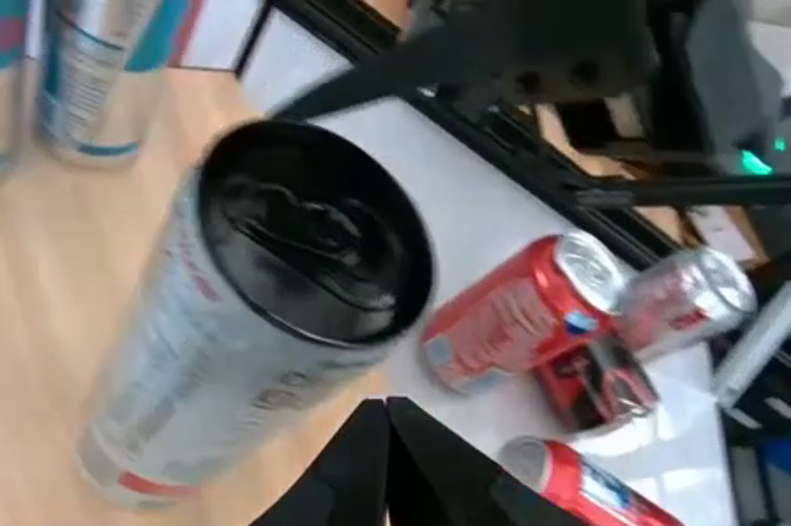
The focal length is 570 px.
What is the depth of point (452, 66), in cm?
12.2
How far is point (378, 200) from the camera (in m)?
0.126
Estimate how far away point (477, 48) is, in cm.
12.1
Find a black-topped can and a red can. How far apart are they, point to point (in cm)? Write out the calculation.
Black-topped can: at (288, 283), depth: about 11.3 cm
Red can: at (530, 313), depth: about 31.6 cm
Gap across the image: about 12.0 cm
Depth gap = 31.6 - 11.3 = 20.3 cm
Total distance = sqrt(gap across the image^2 + depth gap^2) = sqrt(12.0^2 + 20.3^2) = 23.6 cm
